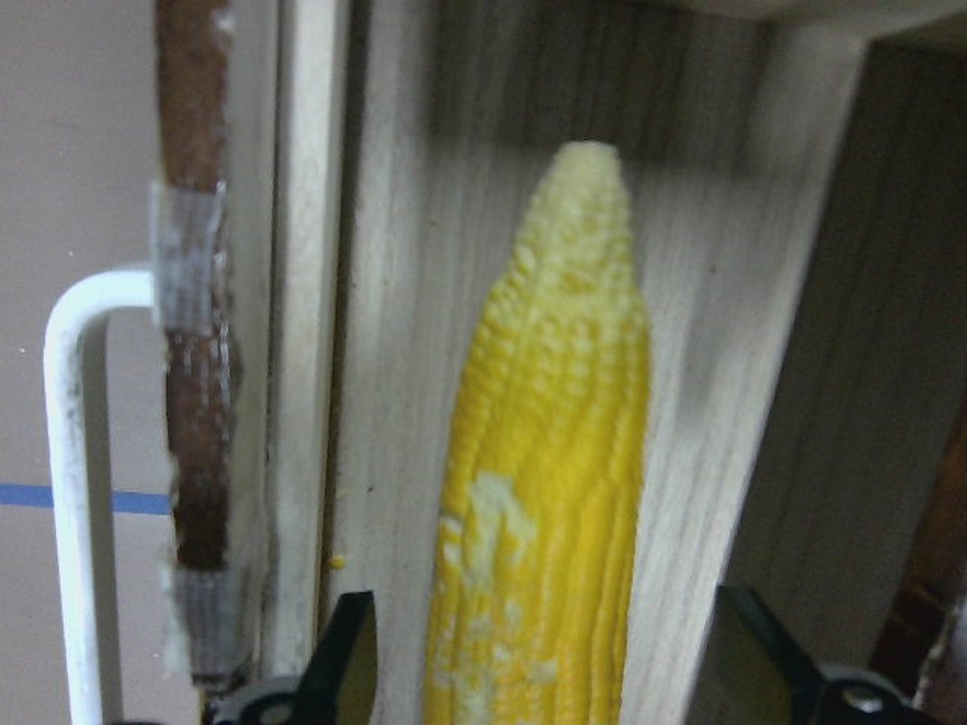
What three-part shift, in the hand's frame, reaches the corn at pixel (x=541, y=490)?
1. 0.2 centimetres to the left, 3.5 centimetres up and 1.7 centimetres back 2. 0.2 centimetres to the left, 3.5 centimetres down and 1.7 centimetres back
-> 1
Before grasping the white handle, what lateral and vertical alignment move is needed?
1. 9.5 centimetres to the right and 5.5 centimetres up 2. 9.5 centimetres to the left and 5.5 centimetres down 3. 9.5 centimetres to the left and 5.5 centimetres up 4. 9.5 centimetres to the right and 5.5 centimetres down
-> 3
